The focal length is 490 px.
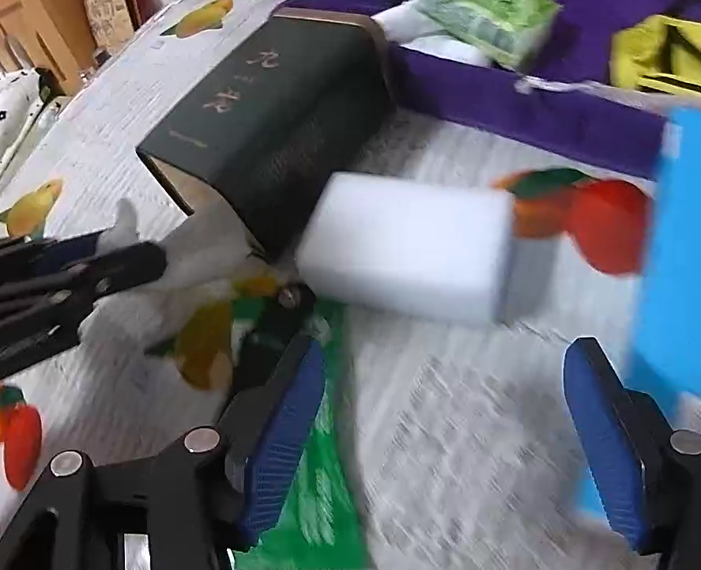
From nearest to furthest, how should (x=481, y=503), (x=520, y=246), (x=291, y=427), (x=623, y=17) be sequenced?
1. (x=291, y=427)
2. (x=481, y=503)
3. (x=520, y=246)
4. (x=623, y=17)

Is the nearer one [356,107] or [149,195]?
[356,107]

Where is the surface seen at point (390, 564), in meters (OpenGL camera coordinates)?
(0.009, -0.103, -0.157)

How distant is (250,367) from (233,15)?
0.347 meters

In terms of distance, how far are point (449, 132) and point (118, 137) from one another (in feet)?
0.863

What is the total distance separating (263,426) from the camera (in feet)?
0.290

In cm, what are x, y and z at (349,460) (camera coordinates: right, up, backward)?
(-0.2, -6.8, -18.2)

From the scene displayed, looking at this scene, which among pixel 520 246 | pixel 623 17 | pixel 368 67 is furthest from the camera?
pixel 623 17

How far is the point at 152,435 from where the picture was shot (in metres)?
0.211

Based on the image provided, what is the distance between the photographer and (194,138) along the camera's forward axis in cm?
20.7

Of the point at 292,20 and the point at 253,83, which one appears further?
the point at 292,20

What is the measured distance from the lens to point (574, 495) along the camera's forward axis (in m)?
0.150

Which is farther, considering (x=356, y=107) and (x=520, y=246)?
(x=356, y=107)

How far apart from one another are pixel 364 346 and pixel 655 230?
0.123 m

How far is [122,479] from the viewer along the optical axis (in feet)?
0.259

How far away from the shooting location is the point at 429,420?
7.12 inches

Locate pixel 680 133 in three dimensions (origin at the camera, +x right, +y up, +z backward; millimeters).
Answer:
(120, 54, -142)

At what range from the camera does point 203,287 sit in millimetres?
245

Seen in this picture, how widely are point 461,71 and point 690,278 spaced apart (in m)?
0.154

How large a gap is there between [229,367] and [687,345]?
7.20 inches

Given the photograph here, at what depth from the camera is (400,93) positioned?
256 millimetres

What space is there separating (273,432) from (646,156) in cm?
19.8

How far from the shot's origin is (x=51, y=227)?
1.042 feet
